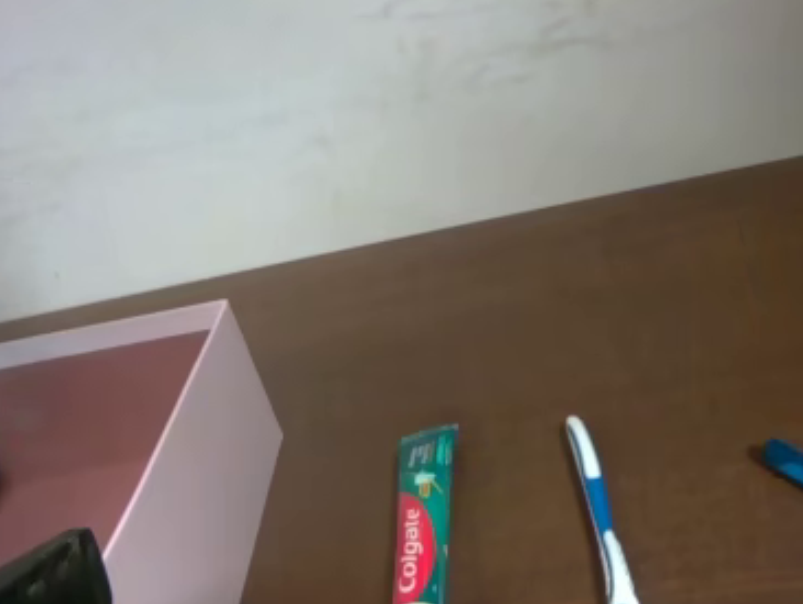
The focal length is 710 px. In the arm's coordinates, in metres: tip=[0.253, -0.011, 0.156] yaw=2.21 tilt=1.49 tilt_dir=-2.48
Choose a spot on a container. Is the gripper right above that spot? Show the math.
Container: at (224, 451)
Where the gripper would land: below the image
Gap right in the image ≈ -0.128 m
Gap up in the image ≈ 0.182 m
Image right, in the arm's axes = (cos(yaw), sin(yaw)) = (cos(2.21), sin(2.21)) = (-0.597, 0.803)
Image up, in the arm's axes = (-sin(yaw), cos(yaw)) = (-0.803, -0.597)
Move = gap right × image right + gap up × image up = -0.128 × (-0.597, 0.803) + 0.182 × (-0.803, -0.597) = (-0.070, -0.211) m
Goal = tip + move = (0.253, -0.011) + (-0.070, -0.211) = (0.183, -0.222) m
Distance to move = √((-0.070)² + (-0.211)²) = 0.222 m
Lined up (within 0.02 m)? 0.222 ≥ 0.02, so no
